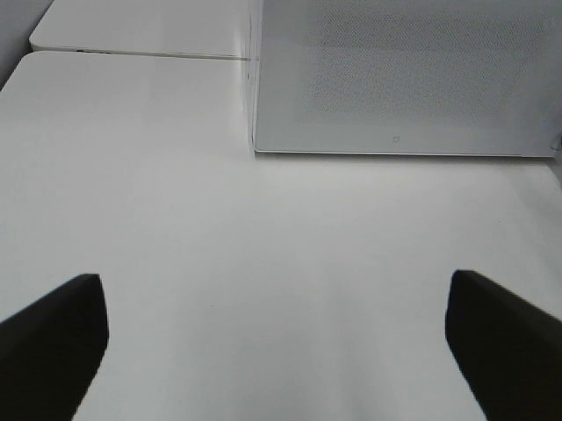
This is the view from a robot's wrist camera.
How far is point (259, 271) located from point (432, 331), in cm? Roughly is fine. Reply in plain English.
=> Looks like 17 centimetres.
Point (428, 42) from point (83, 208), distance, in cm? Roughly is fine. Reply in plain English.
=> Around 39 centimetres.
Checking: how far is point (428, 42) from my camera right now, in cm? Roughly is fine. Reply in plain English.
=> Point (428, 42) sits about 42 centimetres away.
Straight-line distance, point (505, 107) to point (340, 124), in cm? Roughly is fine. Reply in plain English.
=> Looks like 18 centimetres.
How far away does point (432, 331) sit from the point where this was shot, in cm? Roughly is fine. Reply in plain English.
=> 39 centimetres from the camera.
